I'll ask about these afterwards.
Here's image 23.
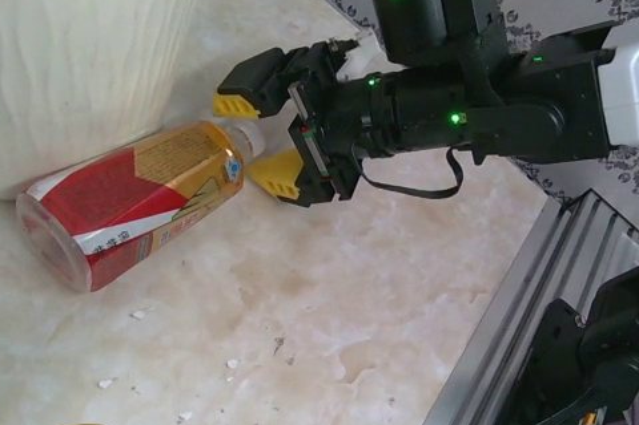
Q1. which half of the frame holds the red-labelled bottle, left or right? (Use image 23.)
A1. left

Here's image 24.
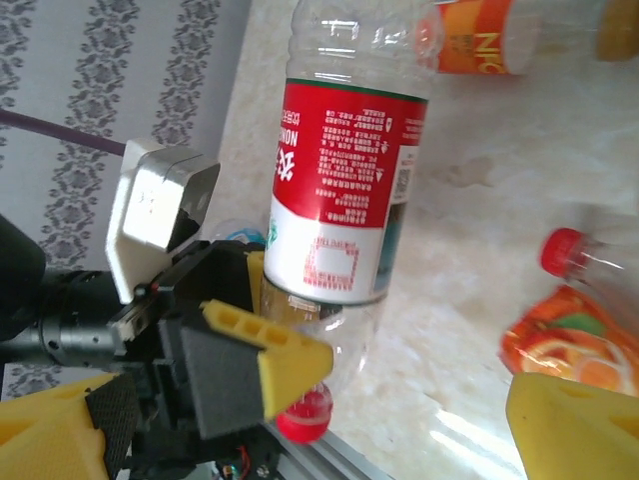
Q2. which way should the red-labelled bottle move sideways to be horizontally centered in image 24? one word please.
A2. left

